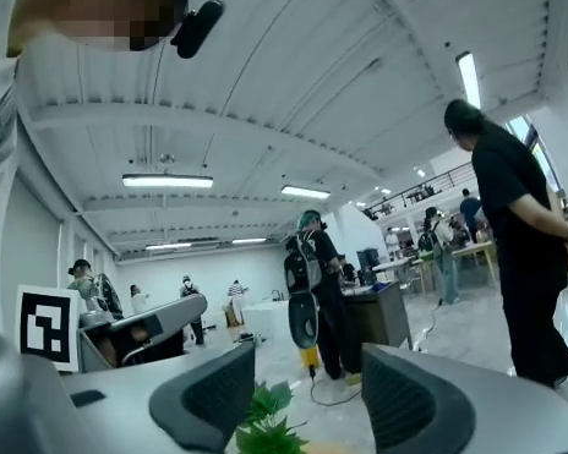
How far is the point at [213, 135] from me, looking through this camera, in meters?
That's 2.20 m.
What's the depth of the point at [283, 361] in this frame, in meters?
1.96 m from the camera.
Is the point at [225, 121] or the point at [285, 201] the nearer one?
It's the point at [225, 121].
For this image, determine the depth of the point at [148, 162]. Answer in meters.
2.24 m or so.
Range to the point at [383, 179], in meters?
I'd say 3.81 m.
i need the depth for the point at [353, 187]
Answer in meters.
4.34 m or so.
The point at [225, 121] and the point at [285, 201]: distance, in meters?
The distance is about 2.76 m.
